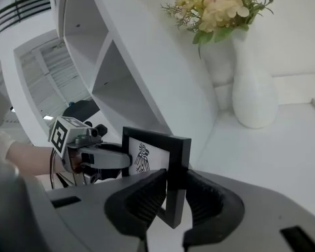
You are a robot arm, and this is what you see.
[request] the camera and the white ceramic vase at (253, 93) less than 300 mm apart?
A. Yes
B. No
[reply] A
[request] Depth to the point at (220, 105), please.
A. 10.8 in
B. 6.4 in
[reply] A
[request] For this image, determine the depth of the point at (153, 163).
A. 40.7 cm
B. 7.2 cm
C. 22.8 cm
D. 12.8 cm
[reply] D
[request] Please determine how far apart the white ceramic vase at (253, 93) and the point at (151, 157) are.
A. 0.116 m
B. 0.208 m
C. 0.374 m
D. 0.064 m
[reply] B
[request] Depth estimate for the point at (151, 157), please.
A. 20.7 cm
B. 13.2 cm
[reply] B
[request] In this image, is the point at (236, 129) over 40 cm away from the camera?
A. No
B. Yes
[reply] A
